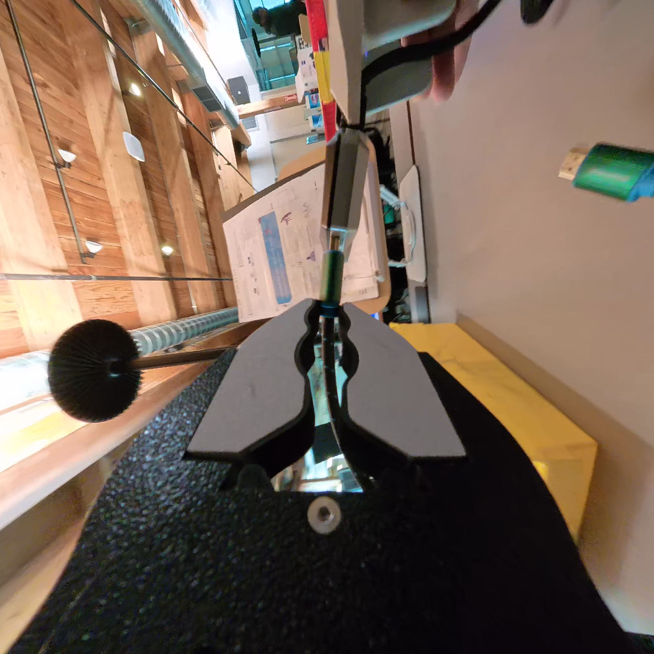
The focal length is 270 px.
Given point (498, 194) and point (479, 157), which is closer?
point (498, 194)

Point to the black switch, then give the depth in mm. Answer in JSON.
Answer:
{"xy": [341, 184], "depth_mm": 115}

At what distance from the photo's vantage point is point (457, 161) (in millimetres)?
359

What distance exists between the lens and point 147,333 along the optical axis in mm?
2444

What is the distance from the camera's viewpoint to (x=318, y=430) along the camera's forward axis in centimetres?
200.6

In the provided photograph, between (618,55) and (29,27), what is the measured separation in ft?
15.202

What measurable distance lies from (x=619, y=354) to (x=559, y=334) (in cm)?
5.1

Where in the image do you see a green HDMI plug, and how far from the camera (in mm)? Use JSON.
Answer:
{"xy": [329, 276], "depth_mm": 131}

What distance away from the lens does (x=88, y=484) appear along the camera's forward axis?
7.810 ft

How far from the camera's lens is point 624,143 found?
0.154 m

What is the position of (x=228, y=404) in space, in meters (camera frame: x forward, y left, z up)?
(0.074, 0.027, -0.021)

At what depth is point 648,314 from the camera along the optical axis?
155 millimetres

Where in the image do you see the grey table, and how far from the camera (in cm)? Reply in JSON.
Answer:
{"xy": [530, 283], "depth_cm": 25.0}

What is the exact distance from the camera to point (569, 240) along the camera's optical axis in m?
0.201

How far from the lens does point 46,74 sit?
2654 mm

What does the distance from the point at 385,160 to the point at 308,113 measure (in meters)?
0.764

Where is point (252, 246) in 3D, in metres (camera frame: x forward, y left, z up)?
(0.703, 0.191, 0.205)

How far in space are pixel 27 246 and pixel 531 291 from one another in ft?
10.250

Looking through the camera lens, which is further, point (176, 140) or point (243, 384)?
point (176, 140)
